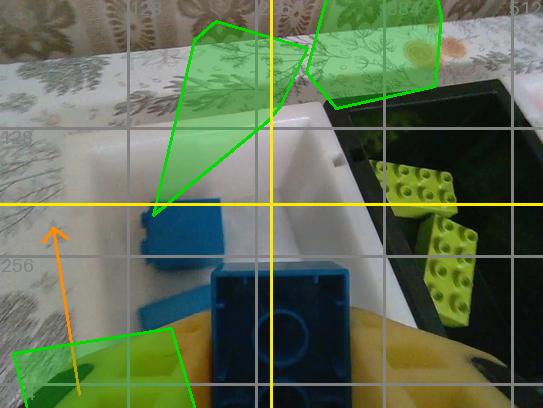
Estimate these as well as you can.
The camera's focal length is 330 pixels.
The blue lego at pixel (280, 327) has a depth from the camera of 8.0 cm.
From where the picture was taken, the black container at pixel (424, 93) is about 18.4 cm away.
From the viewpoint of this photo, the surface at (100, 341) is 11.1 cm away.
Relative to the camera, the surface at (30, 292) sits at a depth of 18.0 cm.
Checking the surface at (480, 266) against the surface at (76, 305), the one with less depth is the surface at (76, 305).
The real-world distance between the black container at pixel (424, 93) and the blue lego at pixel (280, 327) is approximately 16.2 cm.
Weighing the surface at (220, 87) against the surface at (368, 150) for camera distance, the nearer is the surface at (368, 150).
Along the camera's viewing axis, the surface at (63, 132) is 22.1 cm out.
